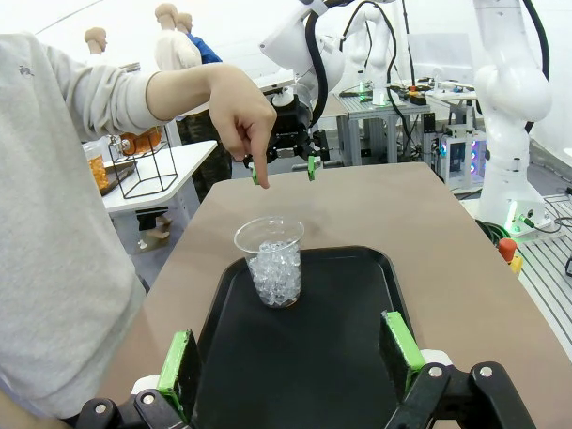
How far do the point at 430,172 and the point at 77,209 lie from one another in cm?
78.0

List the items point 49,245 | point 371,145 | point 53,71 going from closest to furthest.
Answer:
point 49,245 < point 53,71 < point 371,145

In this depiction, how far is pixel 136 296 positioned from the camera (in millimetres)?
576

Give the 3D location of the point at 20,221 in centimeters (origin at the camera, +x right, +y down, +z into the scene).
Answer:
(-32.6, 0.7, 32.8)

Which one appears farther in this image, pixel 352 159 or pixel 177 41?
pixel 352 159

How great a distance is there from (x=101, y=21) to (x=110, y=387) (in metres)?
4.214

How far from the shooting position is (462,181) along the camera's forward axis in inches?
97.11

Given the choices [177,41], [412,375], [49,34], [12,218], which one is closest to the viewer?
[412,375]

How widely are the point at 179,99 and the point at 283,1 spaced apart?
3465mm

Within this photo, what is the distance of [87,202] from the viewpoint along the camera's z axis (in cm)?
47.8

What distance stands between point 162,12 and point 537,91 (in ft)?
6.993

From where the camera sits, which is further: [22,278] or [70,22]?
[70,22]

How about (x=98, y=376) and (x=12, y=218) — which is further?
(x=98, y=376)

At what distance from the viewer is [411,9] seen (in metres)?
3.110

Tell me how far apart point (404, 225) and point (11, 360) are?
0.671 m

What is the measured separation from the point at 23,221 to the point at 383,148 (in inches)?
108.54

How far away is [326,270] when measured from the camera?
52.3 centimetres

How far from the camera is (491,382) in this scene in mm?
83

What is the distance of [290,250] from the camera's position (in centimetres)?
42.1

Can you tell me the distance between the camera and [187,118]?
82.62 inches

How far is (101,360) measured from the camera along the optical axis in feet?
1.449

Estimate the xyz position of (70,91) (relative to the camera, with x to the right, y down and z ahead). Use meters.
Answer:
(-0.346, -0.200, 0.448)

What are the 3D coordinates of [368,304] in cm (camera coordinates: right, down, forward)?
(11.3, 12.2, 44.4)
